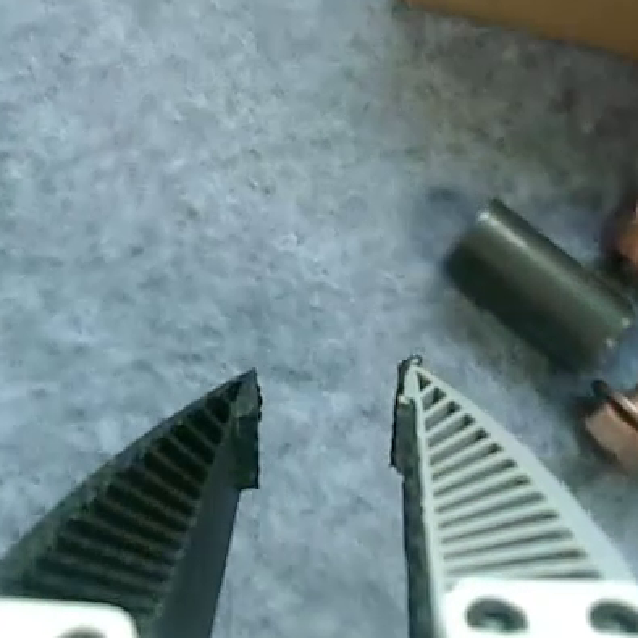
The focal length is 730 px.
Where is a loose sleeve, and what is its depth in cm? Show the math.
Position in the image: (538, 283)
Endpoints: (464, 236), (614, 343)
Apparent size = sqrt((614 - 464)^2 + (343 - 236)^2) = 184 px
True size ≈ 3.3 cm
Depth = focal length * true size / apparent size = 730 * 3.3 / 184 = 13.1 cm
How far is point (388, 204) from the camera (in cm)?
15.4
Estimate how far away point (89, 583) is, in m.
0.08
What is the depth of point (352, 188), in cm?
15.4
